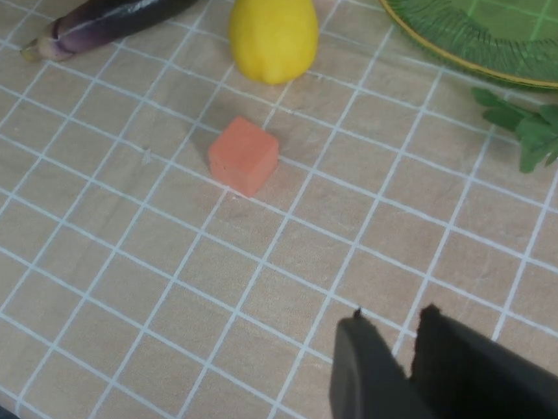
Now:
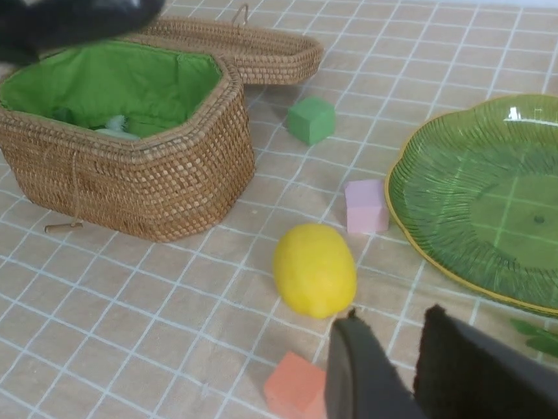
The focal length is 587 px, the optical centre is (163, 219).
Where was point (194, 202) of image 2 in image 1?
out of view
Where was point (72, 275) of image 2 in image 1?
[1, 31]
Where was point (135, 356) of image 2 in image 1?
[73, 122]
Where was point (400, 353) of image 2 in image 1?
[352, 123]
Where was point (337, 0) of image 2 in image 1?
out of view
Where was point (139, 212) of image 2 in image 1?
out of view
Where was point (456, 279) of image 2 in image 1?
[424, 44]
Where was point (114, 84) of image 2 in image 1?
out of view
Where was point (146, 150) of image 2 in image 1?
out of view
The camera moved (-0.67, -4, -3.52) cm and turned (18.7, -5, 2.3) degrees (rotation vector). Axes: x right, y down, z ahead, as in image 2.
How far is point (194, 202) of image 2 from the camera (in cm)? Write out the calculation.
Match in image 1: out of view, so can't triangulate
Depth by eye ≈ 55.8 cm
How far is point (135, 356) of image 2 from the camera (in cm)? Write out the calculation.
Match in image 1: (73, 122)
Lens distortion: small
Corrected for the turn = (73, 122) rotated by (-18.7, 5, -2.3) degrees = (125, 318)
Shift in y = 318 - 356 = -38 px
Pixels from centre = 318 - 219 = 99 px
Depth = (focal length · move down - pixels from centre · move ahead) / shift = (587 · (-4) - 99 · (-3.52)) / (-38) = (-2348 - (-348.48)) / (-38) = -1999.52 / (-38) = 52.6 cm
